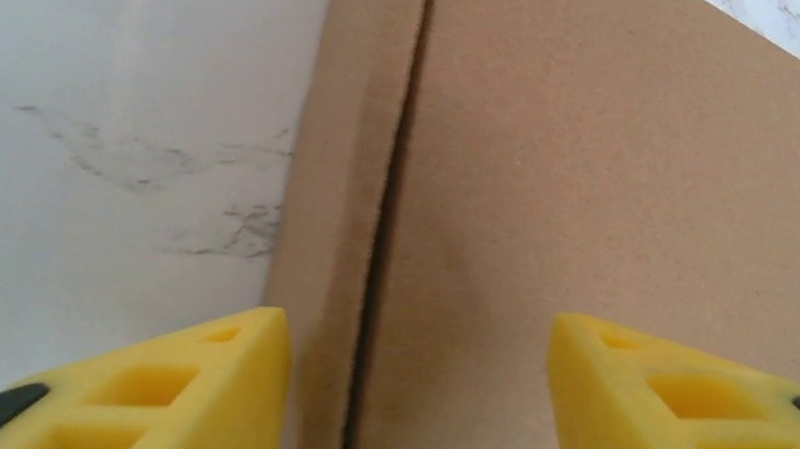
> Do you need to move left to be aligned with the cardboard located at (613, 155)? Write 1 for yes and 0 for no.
0
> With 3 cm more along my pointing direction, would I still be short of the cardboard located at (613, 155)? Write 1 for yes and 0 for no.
1
